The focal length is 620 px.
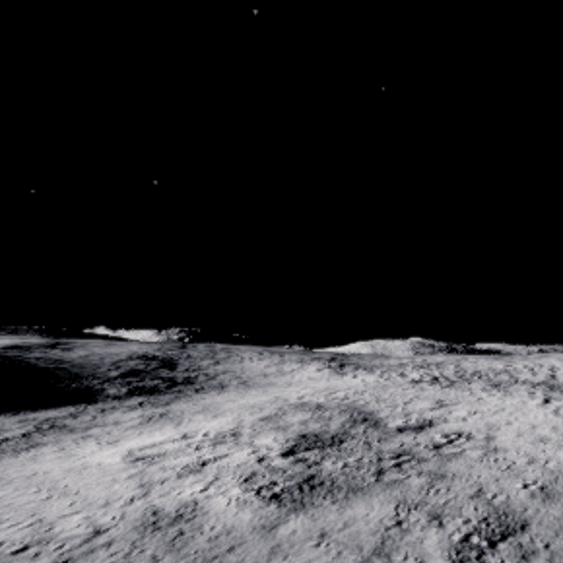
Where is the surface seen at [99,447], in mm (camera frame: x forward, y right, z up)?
(29788, -7893, -7781)

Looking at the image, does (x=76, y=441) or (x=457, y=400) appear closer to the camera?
(x=76, y=441)

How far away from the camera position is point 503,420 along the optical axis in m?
28.0

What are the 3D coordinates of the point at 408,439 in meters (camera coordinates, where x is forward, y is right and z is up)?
(25.18, 5.38, -6.82)

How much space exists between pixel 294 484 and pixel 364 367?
4663 cm

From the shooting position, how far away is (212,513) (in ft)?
57.3

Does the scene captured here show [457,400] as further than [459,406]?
Yes

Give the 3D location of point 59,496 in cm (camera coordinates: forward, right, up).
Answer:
(2082, -676, -694)

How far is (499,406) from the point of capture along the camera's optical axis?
32247 millimetres

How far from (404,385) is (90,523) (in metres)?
33.1

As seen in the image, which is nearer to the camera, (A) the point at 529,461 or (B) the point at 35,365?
(A) the point at 529,461

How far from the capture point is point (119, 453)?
27758 mm

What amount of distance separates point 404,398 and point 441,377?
13381 mm

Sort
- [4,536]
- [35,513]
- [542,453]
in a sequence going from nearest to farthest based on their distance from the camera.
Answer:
1. [4,536]
2. [35,513]
3. [542,453]

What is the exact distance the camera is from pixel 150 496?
19730 millimetres

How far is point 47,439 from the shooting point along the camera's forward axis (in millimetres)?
32841

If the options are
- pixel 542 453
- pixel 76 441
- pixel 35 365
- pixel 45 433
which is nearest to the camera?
pixel 542 453

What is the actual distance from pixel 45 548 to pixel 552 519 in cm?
1263

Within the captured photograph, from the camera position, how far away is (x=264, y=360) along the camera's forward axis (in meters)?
74.3

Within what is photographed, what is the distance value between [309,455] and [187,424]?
13438mm

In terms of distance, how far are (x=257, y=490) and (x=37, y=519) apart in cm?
594

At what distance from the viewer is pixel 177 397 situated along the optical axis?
48.8 meters

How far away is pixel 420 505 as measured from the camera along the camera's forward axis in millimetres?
16539
